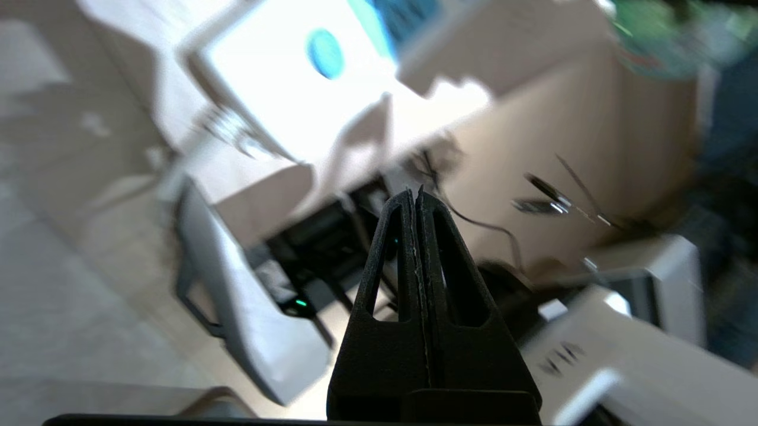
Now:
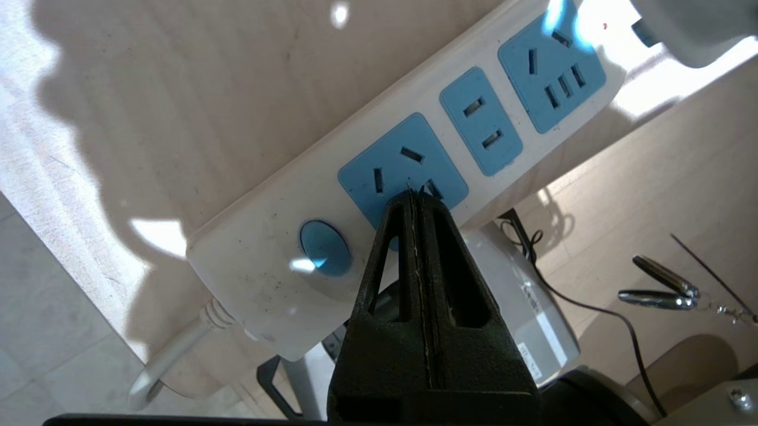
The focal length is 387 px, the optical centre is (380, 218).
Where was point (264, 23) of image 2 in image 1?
out of view
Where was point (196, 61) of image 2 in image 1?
out of view
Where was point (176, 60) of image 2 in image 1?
out of view
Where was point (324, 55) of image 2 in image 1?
out of view
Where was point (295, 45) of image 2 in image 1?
out of view
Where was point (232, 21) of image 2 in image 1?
out of view
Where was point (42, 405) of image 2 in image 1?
out of view
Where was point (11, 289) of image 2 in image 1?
out of view
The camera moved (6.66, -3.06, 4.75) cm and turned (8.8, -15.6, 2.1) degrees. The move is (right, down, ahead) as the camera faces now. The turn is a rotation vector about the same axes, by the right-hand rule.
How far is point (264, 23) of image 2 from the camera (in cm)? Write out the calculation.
Same point in image 1: out of view, so can't triangulate
Estimated depth ≈ 14.7 cm
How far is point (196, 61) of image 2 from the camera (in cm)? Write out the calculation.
Same point in image 1: out of view, so can't triangulate
Estimated depth ≈ 14.3 cm
